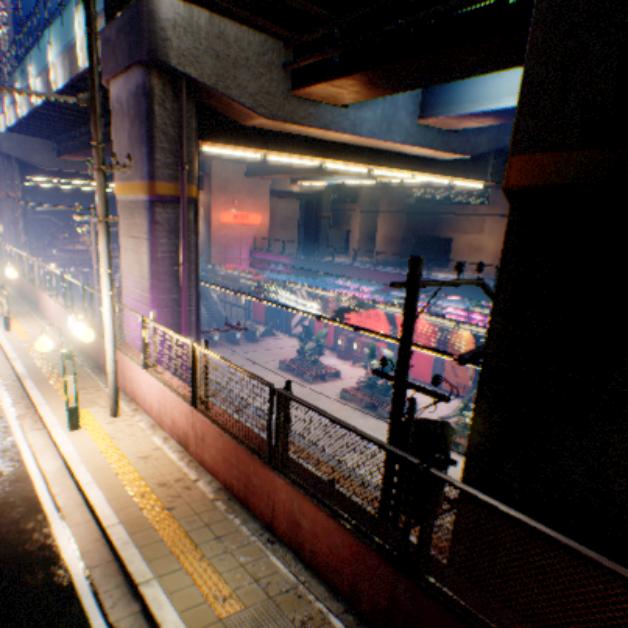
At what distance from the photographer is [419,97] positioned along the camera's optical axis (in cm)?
1875

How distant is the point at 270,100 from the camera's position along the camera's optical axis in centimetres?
1523

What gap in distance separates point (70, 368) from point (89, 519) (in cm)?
764

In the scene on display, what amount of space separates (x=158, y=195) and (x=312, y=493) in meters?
10.8

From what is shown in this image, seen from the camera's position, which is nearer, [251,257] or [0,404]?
[0,404]

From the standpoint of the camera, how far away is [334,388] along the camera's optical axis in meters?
32.4

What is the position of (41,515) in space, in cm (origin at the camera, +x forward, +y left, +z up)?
(719, 423, -311)

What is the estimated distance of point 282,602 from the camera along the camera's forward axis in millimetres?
5517

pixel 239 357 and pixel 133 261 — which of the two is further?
pixel 239 357

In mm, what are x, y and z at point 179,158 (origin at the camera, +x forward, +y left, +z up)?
(14226, 3688, 4158)

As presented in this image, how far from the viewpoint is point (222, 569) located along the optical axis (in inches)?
236

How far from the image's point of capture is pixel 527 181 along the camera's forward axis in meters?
5.44

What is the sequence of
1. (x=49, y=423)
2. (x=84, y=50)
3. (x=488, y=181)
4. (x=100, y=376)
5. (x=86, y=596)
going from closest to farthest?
(x=86, y=596) < (x=49, y=423) < (x=100, y=376) < (x=84, y=50) < (x=488, y=181)

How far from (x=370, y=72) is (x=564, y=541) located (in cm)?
1222

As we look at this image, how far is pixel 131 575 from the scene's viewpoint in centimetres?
579

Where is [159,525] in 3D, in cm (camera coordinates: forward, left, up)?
(681, 225, -309)

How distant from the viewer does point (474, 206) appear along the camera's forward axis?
55148 mm

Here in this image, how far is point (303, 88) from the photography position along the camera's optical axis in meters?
15.2

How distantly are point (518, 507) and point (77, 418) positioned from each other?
8.31 m

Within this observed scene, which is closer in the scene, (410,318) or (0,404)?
(410,318)

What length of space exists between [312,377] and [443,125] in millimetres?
18886

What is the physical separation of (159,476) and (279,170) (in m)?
40.2

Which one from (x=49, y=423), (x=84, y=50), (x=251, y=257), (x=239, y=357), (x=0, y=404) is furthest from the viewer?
(x=251, y=257)
